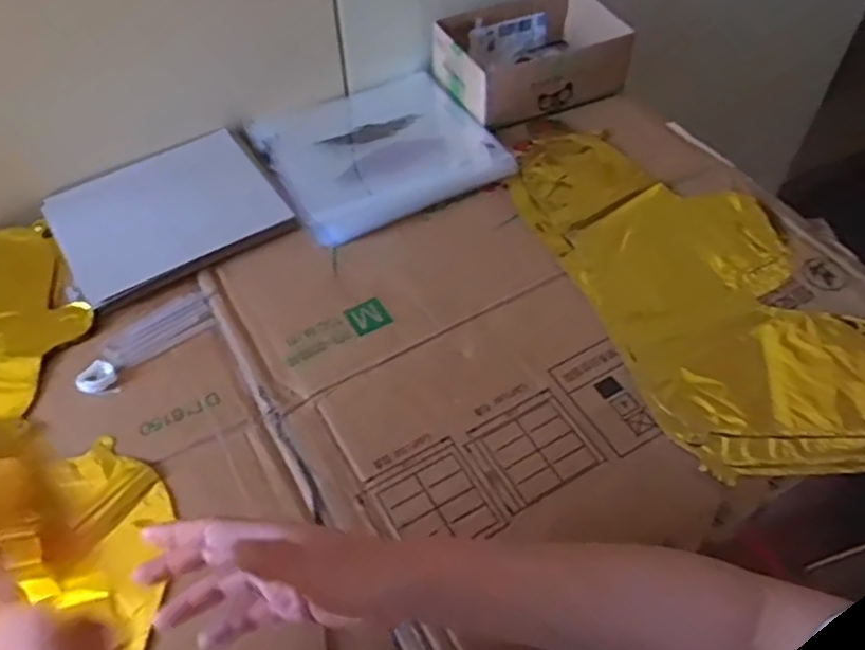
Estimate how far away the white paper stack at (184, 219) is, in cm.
66.7
